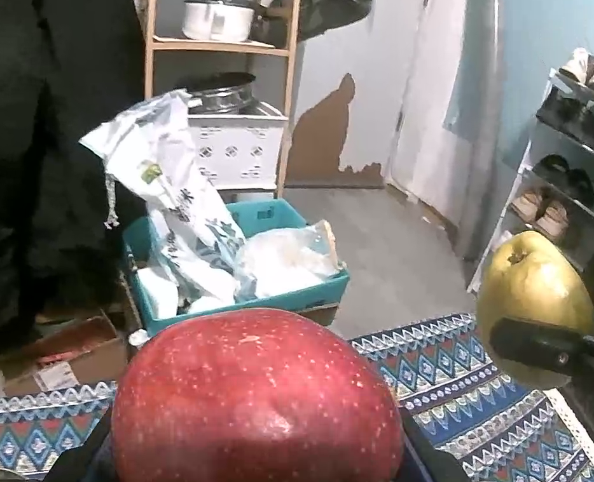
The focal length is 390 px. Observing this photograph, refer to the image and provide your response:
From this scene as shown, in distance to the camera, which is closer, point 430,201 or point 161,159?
point 161,159

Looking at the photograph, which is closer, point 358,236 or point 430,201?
point 358,236

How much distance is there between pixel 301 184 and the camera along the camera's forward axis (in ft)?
6.252

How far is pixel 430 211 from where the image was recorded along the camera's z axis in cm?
190.4

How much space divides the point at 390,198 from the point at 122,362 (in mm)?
1631

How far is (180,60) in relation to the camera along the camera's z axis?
90.8 cm

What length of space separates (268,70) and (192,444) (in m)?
1.114

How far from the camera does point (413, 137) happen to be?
6.249 ft

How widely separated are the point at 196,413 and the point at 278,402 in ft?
0.052

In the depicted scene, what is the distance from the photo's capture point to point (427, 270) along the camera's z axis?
1.474 meters

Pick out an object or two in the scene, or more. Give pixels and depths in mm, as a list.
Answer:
- red apple (258, 428): 65 mm
- tabletop (481, 425): 438 mm

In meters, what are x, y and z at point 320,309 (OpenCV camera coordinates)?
(0.041, 0.119, 0.673)

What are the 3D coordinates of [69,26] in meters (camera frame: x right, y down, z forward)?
(-0.310, -0.330, 0.435)

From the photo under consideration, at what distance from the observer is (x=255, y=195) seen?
87.0 cm

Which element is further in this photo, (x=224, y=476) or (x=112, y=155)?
(x=112, y=155)

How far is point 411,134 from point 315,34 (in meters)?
1.183

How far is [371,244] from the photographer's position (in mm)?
1562

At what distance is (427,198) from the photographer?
1.921 metres
